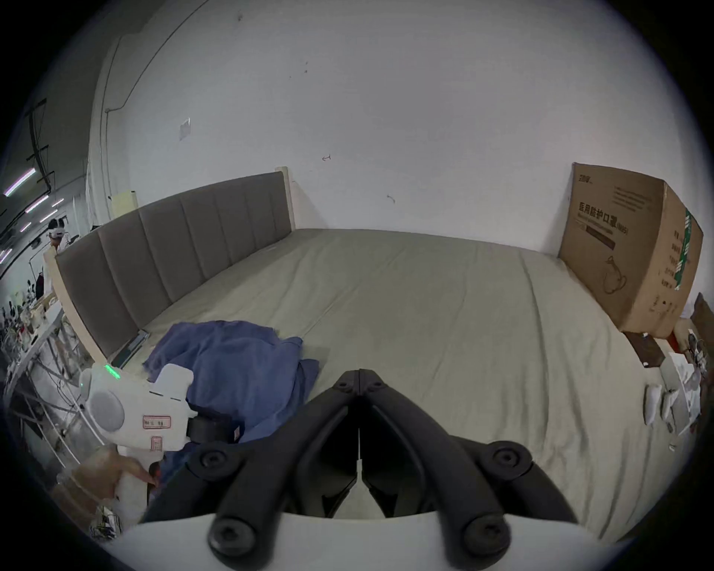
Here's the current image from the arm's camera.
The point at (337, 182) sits 1.005 m from the camera.
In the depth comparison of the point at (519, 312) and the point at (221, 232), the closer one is the point at (519, 312).
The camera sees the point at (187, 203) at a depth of 0.560 m.
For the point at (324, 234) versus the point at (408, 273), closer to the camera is the point at (408, 273).
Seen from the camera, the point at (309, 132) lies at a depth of 0.898 m.
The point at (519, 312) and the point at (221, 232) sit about 1.045 m from each other.
